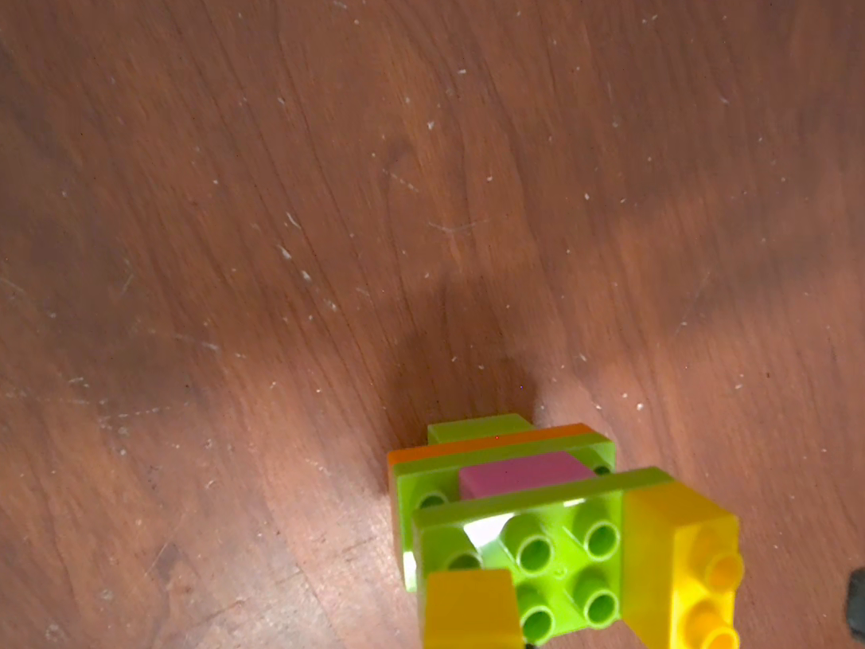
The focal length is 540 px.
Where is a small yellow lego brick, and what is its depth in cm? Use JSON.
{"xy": [683, 566], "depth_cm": 11.1}
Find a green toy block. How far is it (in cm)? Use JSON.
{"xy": [545, 533], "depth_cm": 12.0}
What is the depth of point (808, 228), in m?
0.210
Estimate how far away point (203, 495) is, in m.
0.165
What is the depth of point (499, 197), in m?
0.173
